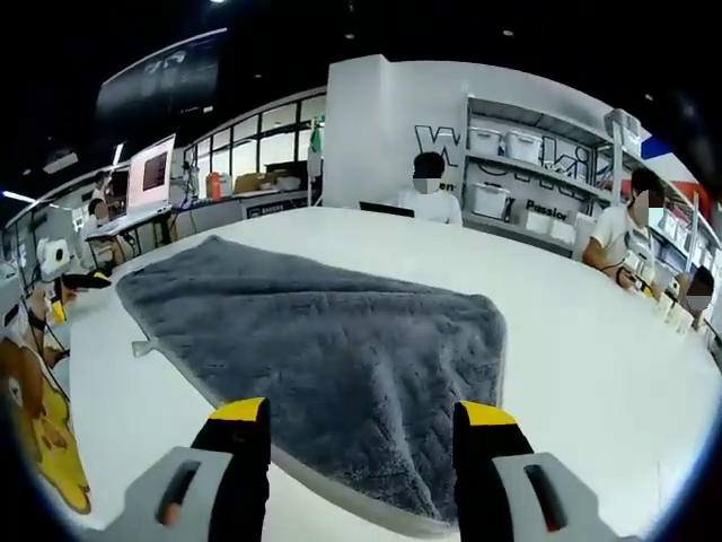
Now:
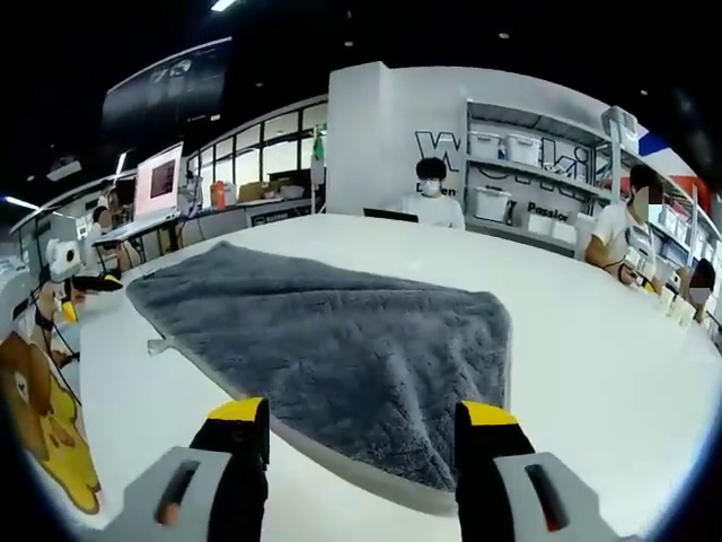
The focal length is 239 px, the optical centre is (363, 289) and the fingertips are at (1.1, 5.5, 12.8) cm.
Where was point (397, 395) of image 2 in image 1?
[380, 413]
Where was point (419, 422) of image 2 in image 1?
[401, 442]
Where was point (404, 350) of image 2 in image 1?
[391, 359]
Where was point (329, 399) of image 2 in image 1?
[310, 410]
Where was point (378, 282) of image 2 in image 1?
[369, 283]
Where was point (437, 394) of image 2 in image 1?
[423, 409]
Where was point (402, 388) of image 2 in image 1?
[385, 404]
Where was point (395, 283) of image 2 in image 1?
[387, 285]
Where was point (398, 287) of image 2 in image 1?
[390, 289]
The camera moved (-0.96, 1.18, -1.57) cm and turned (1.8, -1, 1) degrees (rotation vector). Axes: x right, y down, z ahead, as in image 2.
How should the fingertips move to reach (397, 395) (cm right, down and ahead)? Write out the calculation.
Same point in image 1: (380, 413)
Lens distortion: too large to triangulate
Estimated depth ≈ 17.0 cm
Right of the camera ≈ 2.6 cm
Down from the camera ≈ 8.2 cm
From the fingertips = (right, down, depth) − fingertips = (2.6, 8.2, 17.0) − (1.1, 5.5, 12.8) = (1.5, 2.7, 4.2) cm
Between the fingers? no
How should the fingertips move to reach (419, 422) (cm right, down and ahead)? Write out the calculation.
Same point in image 1: (401, 442)
Lens distortion: too large to triangulate
Estimated depth ≈ 14.9 cm
Right of the camera ≈ 4.0 cm
Down from the camera ≈ 9.6 cm
From the fingertips = (right, down, depth) − fingertips = (4.0, 9.6, 14.9) − (1.1, 5.5, 12.8) = (2.9, 4.1, 2.1) cm
Between the fingers? no
